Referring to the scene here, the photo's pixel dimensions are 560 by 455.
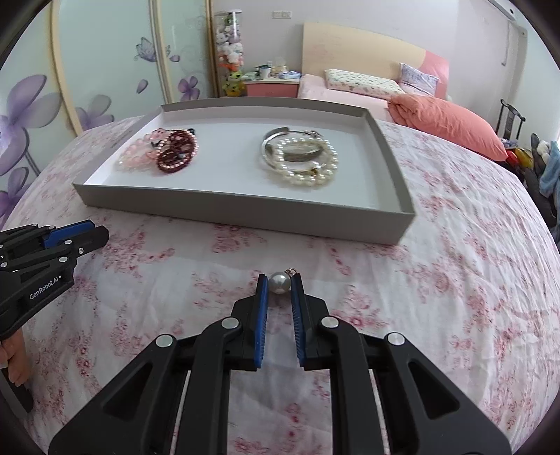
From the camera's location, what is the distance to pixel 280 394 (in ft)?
0.286

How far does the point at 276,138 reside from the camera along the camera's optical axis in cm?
23.2

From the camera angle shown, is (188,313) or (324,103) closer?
(188,313)

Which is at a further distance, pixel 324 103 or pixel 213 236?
pixel 324 103

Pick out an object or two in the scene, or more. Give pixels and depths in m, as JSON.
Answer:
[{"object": "pearl pendant", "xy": [279, 283], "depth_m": 0.119}]

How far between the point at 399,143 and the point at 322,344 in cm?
29.2

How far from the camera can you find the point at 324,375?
0.094m

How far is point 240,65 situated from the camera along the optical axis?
5.154 feet

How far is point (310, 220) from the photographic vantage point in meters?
0.137

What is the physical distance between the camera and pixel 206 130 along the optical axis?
0.859ft

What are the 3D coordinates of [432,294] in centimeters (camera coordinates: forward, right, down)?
(11.9, 10.8, 4.8)

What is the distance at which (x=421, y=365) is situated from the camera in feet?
0.163

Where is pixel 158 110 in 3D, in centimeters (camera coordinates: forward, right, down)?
(27.6, -19.9, -19.1)

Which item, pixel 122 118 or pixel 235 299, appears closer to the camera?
pixel 235 299

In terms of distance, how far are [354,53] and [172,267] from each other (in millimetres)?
2155

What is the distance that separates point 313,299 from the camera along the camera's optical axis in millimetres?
95

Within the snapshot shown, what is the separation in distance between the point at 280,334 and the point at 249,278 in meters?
0.040

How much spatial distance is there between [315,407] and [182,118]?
0.380 metres
